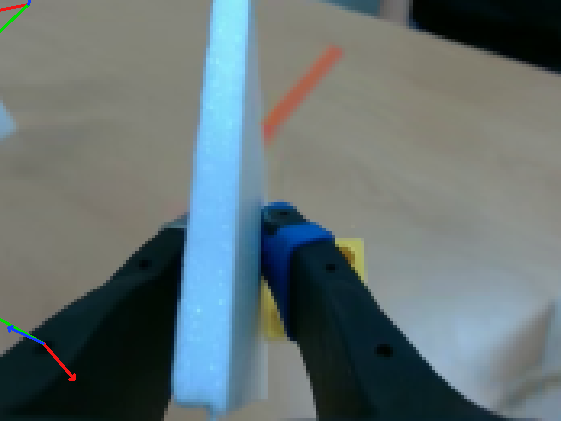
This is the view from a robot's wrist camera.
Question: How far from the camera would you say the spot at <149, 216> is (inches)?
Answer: 14.3 inches

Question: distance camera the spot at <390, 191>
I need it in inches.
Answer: 15.4 inches

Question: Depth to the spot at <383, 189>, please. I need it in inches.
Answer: 15.5 inches

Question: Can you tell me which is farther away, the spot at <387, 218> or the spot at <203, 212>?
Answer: the spot at <387, 218>

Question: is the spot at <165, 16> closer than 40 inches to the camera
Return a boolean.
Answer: true

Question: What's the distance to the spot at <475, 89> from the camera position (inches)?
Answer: 19.5 inches

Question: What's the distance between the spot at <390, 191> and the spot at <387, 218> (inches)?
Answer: 1.3 inches

